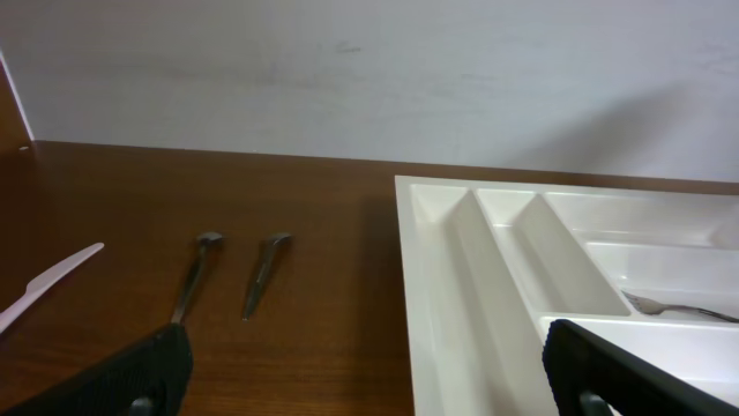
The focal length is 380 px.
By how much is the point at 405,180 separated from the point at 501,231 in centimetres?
13.5

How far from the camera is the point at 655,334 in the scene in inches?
10.71

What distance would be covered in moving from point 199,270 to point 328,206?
18.1 centimetres

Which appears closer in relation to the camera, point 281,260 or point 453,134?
point 281,260

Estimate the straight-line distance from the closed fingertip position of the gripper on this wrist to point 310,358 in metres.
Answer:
0.216

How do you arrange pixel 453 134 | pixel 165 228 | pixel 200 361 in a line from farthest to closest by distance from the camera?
pixel 453 134, pixel 165 228, pixel 200 361

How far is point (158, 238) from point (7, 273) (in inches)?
4.99

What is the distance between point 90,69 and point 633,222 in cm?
78.7

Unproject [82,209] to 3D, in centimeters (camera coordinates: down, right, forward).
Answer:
(0.1, -34.8, 44.7)

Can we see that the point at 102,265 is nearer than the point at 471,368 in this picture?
No

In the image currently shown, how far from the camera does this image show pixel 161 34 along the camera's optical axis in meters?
0.534

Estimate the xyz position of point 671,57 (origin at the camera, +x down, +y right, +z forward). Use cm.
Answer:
(-22.5, 44.5, 54.9)

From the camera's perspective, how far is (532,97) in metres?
0.580

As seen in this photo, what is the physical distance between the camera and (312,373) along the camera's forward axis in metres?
0.279

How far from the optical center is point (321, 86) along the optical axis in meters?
0.572

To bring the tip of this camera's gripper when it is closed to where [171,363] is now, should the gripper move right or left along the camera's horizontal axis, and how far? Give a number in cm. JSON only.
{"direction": "left", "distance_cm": 4.6}

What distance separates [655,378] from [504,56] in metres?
0.570

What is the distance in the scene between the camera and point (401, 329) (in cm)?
32.1

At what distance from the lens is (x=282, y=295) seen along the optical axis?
34.7 cm

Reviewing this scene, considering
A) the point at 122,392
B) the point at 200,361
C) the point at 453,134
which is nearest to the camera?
the point at 122,392

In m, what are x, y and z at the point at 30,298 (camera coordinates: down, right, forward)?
(0.078, -0.296, 0.322)

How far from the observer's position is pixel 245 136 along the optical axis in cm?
60.8

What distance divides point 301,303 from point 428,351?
0.462 feet

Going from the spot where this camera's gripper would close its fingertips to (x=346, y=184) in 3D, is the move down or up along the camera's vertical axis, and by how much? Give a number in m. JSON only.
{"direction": "up", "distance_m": 0.070}

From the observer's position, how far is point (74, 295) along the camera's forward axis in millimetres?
330

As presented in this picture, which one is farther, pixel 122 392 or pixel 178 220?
pixel 178 220

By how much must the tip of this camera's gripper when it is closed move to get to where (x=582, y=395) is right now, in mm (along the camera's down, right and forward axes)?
(7, 48, -13)
